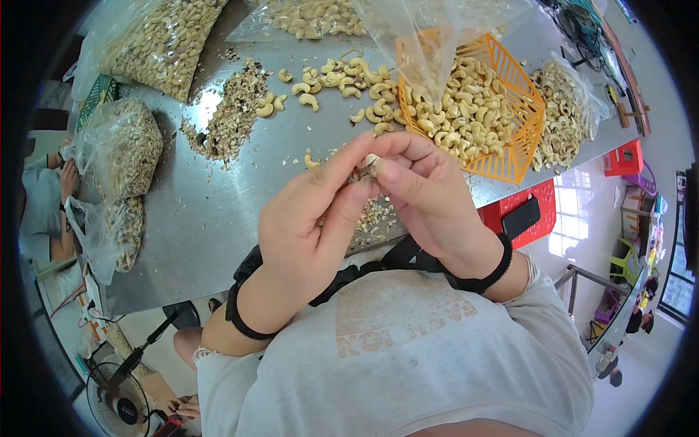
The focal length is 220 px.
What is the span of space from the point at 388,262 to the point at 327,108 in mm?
228

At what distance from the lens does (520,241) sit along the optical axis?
572mm

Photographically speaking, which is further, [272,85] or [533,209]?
[533,209]

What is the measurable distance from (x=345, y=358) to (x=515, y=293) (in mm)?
208

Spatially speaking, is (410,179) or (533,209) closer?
(410,179)

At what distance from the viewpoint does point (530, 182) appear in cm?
31.4

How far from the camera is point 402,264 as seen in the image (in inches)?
11.39

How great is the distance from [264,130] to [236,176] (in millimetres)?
77

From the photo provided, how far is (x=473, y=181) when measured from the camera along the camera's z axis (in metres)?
0.305

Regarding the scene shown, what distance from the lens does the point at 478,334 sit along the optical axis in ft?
0.444

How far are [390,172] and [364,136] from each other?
0.084 ft

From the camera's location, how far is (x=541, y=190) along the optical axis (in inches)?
21.95

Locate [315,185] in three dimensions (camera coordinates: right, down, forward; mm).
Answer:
(-24, -19, 120)

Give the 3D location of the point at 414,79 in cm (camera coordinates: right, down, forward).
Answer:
(7.7, -19.8, 26.4)

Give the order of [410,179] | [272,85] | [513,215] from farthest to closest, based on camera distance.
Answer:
[513,215] > [272,85] > [410,179]

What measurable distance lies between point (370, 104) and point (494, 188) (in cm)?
23.0

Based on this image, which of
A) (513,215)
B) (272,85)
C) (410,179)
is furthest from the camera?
(513,215)

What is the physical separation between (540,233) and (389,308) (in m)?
0.709

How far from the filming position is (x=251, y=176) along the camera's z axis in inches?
11.28

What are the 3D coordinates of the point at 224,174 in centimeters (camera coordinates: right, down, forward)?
(-19.9, -6.6, 28.2)

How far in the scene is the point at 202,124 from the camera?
0.885 feet

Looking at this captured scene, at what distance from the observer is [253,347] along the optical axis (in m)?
0.197

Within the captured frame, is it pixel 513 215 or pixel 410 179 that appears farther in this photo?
pixel 513 215
